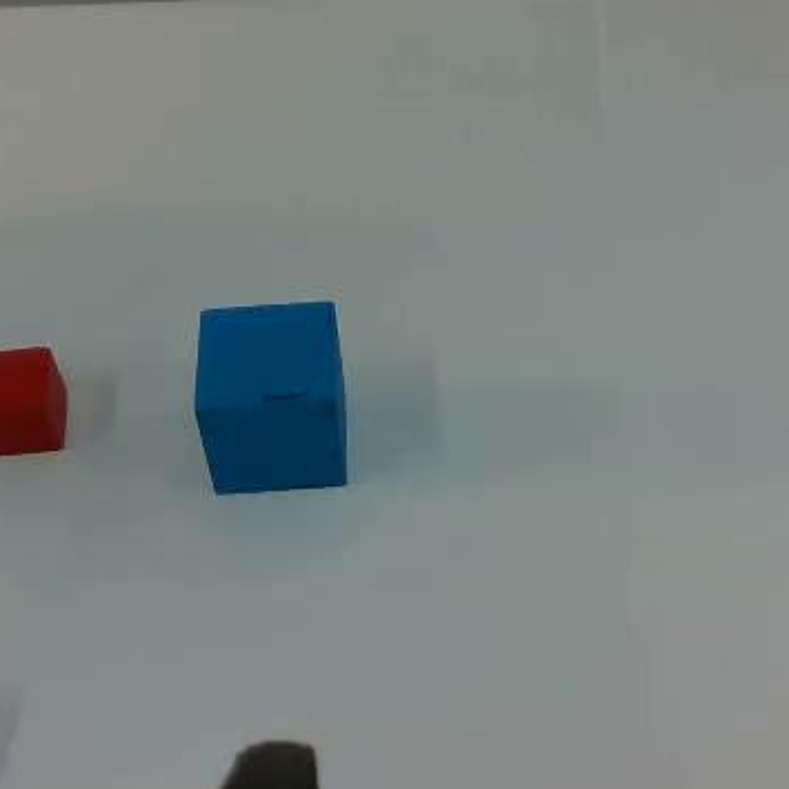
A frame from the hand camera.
Operator: Which side of the image centre is crowded by the small blue block at pixel (x=272, y=367), right or left?
Robot: left
Operator: Making a two-panel strip of the red block at pixel (x=18, y=390) and the small blue block at pixel (x=272, y=367) arranged as they are in the photo, which panel goes on the right, the small blue block at pixel (x=272, y=367) or the red block at pixel (x=18, y=390)?
Robot: the small blue block
Operator: After flipping this image so top swaps with bottom, is the red block at pixel (x=18, y=390) on the left or right?
Robot: left
